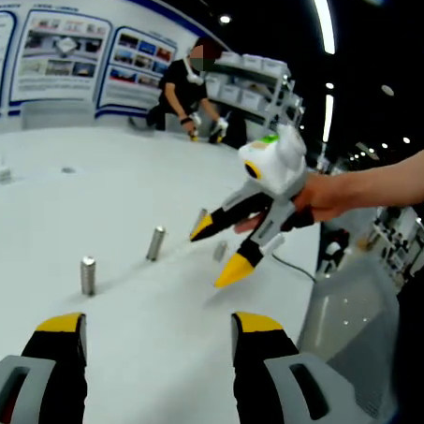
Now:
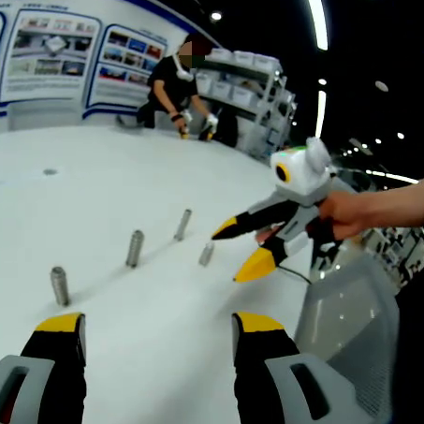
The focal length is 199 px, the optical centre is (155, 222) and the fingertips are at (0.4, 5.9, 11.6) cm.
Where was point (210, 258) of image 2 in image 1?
[224, 254]
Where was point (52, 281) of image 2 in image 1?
[82, 270]
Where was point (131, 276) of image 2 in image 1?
[150, 270]
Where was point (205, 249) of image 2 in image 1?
[219, 245]
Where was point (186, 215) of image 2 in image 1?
[202, 214]
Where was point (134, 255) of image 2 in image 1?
[154, 250]
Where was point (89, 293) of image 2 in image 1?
[110, 285]
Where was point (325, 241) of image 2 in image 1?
[330, 241]
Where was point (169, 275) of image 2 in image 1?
[187, 269]
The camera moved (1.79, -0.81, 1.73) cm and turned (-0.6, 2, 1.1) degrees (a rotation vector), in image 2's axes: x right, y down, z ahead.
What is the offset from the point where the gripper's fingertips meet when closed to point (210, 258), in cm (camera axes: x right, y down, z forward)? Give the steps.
In image 1: (224, 254)
Lens distortion: small
With the camera's turn undone = (224, 254) rotated by (0.6, -2, -1.1) degrees = (217, 250)
Disparity in y = 250 − 258 = -8 px, too small to triangulate
Estimated depth ≈ 32.3 cm
Right of the camera ≈ 9.3 cm
Down from the camera ≈ 6.1 cm
From the fingertips = (right, down, depth) − fingertips = (9.3, 6.1, 32.3) − (0.4, 5.9, 11.6) = (8.9, 0.2, 20.7) cm
Between the fingers? no
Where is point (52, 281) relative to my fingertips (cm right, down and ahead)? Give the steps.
In image 1: (82, 270)
Lens distortion: too large to triangulate
Estimated depth ≈ 16.6 cm
Right of the camera ≈ -9.8 cm
Down from the camera ≈ 5.6 cm
From the fingertips = (right, down, depth) − fingertips = (-9.8, 5.6, 16.6) − (0.4, 5.9, 11.6) = (-10.2, -0.3, 5.0) cm
Between the fingers? no
